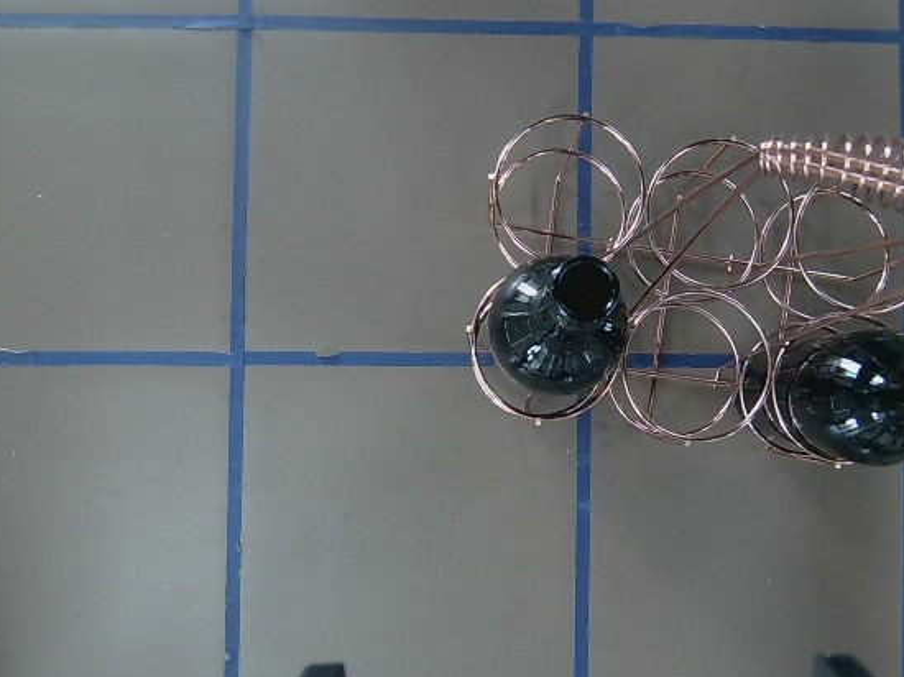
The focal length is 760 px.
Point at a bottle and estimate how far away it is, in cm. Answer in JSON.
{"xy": [559, 313], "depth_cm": 28.9}
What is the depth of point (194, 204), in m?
0.53
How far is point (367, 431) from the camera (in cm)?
53.4
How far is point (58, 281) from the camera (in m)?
0.53
